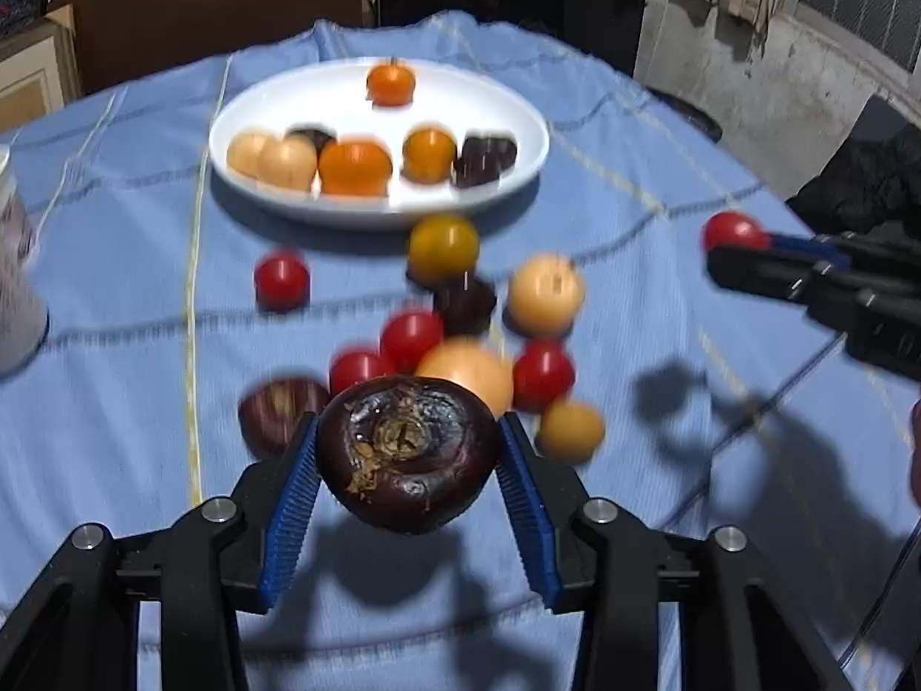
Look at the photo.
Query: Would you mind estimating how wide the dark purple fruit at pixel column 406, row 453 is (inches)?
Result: 1.8
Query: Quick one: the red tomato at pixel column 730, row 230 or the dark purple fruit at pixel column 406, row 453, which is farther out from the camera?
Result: red tomato
